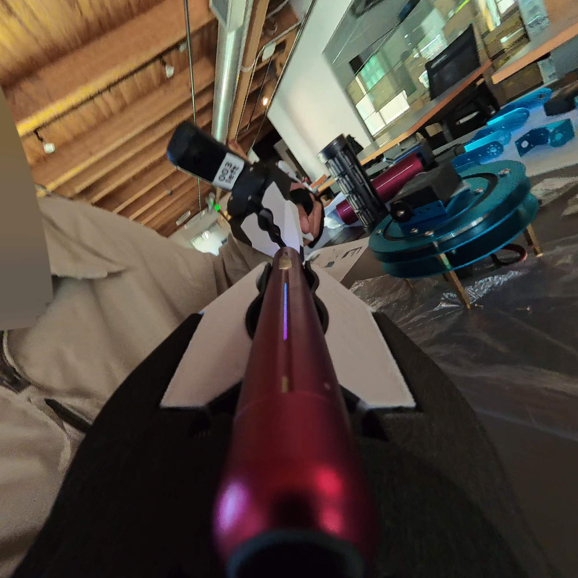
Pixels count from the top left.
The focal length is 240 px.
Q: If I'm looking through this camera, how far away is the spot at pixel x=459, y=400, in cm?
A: Around 6.4 centimetres.
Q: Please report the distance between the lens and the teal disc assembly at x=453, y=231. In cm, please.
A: Around 16.5 centimetres.
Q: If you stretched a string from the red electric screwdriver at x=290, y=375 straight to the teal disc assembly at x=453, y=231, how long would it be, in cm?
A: Around 16.7 centimetres.
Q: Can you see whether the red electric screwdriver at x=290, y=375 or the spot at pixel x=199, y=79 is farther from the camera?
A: The spot at pixel x=199, y=79.
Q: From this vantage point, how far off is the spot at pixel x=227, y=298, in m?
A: Around 0.102 metres.
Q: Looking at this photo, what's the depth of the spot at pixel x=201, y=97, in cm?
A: Around 450.9 centimetres.
